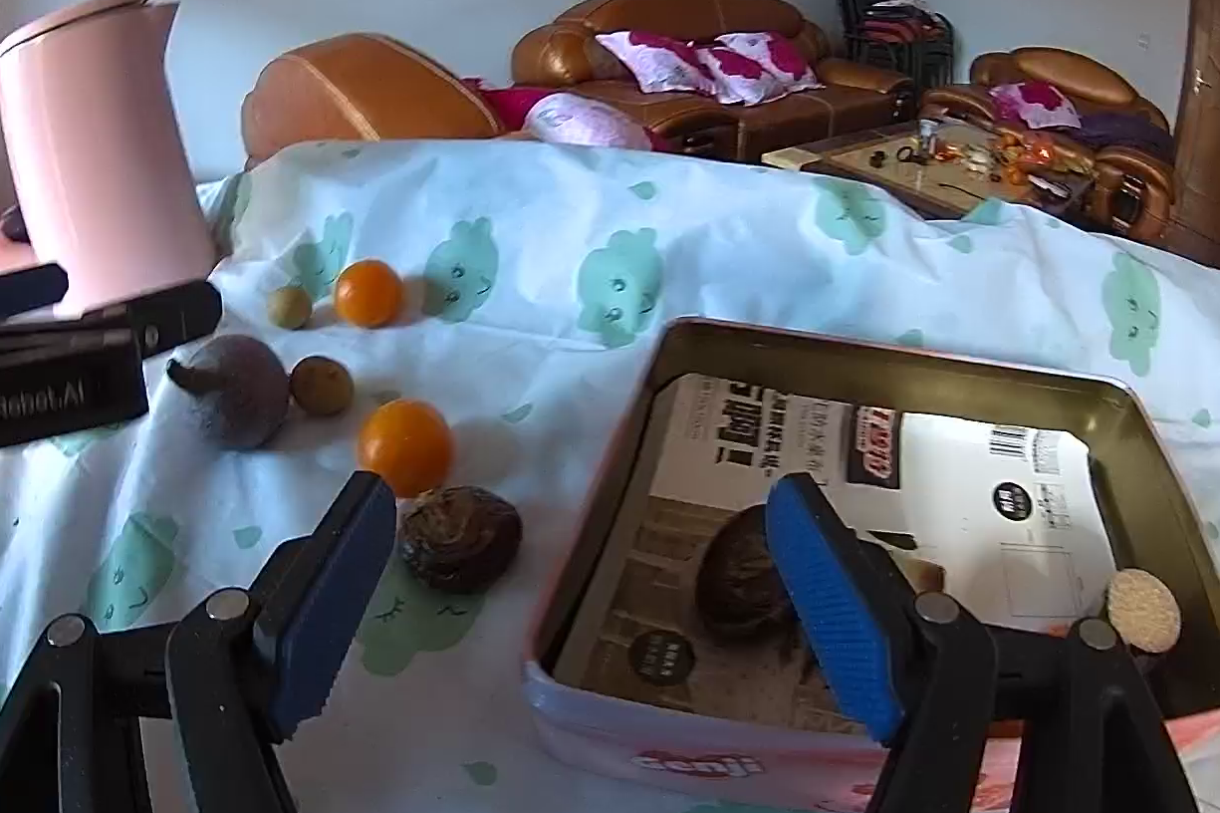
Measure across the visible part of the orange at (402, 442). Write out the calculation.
Physical size ≈ 3.5 cm
Edge pixels: (369, 416), (445, 475)
Size in the image = √((445 − 369)² + (475 − 416)²) = 96 px
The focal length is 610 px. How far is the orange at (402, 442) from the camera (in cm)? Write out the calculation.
Distance = focal length × physical size / size in the image = 610 × 3.5 / 96 = 22.2 cm
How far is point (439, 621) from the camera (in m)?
0.167
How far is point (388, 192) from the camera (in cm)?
35.9
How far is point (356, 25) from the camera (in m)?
2.120
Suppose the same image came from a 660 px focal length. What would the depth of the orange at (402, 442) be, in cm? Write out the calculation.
Distance = focal length × physical size / size in the image = 660 × 3.5 / 96 = 24.1 cm
